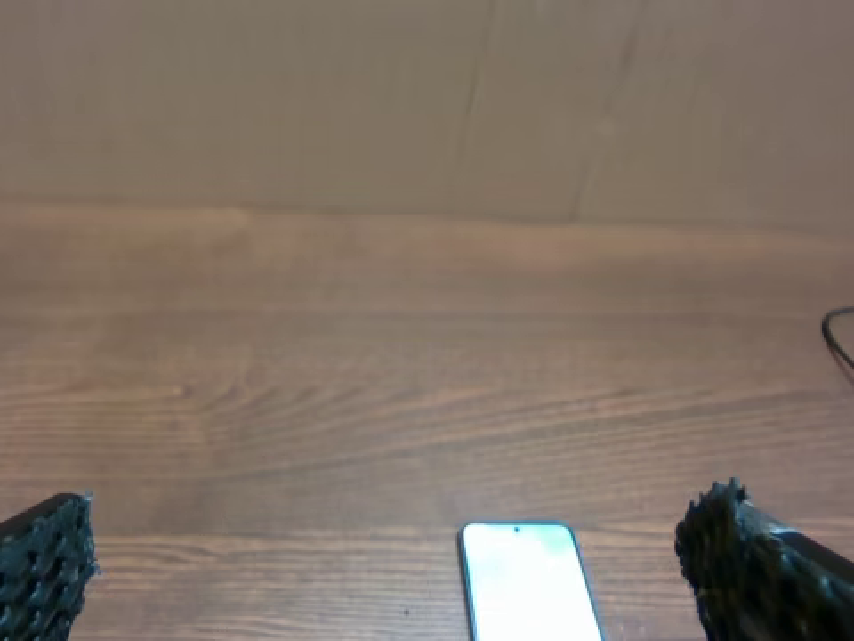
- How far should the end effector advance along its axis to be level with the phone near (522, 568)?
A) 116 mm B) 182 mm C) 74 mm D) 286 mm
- B
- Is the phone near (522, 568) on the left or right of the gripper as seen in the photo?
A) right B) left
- A
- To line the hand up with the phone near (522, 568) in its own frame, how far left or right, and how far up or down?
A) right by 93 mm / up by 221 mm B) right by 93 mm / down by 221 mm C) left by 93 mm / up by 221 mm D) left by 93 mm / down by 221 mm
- B
